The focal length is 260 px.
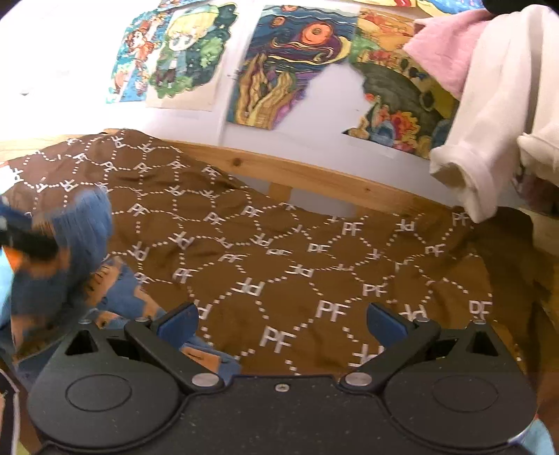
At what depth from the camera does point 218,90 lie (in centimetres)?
58.6

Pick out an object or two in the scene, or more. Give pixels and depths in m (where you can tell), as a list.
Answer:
- blanket (314, 266): 0.363 m
- wooden bed rail (314, 175): 0.523 m
- pants (80, 237)

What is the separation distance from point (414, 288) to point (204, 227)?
0.343 metres

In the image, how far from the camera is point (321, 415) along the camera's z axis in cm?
4.5

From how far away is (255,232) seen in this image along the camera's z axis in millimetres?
466

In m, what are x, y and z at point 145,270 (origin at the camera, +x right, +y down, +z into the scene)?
(-0.196, 0.042, 0.335)

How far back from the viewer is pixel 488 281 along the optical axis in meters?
0.240

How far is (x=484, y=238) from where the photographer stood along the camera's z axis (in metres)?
0.319

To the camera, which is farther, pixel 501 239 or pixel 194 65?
pixel 194 65

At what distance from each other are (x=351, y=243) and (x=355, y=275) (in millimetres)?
93

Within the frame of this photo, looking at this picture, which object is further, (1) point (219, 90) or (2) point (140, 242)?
(1) point (219, 90)

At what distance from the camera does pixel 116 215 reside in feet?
1.204

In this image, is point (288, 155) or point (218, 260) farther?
point (288, 155)

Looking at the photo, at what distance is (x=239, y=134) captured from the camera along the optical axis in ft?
1.988

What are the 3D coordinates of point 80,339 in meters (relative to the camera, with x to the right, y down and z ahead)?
(-0.065, 0.032, 0.061)

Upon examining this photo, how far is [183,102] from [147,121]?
14.2 cm

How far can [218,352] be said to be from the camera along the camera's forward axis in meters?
0.231

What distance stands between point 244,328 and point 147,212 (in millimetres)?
265
